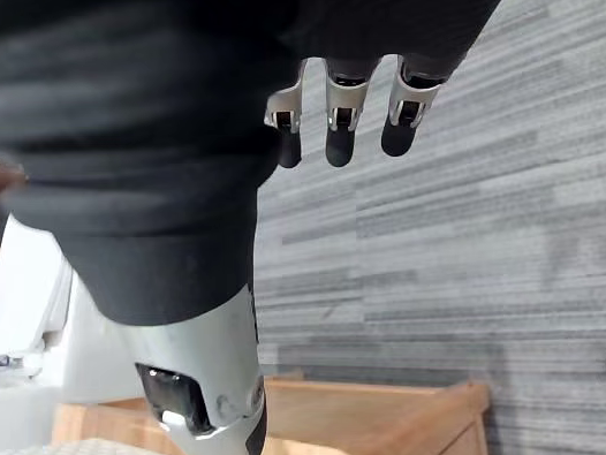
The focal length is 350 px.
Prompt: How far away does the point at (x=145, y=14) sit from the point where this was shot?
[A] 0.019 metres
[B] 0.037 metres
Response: B

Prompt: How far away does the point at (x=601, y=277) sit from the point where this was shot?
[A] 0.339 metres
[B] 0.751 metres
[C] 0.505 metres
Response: C

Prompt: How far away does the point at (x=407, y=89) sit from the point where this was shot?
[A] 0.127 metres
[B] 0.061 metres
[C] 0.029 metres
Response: A

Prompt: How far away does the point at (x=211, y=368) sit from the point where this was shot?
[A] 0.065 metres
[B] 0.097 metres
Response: A

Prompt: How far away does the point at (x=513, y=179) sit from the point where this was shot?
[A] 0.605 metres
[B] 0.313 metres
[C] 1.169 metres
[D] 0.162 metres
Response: A

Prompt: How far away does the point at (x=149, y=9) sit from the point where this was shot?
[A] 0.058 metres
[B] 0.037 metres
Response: B

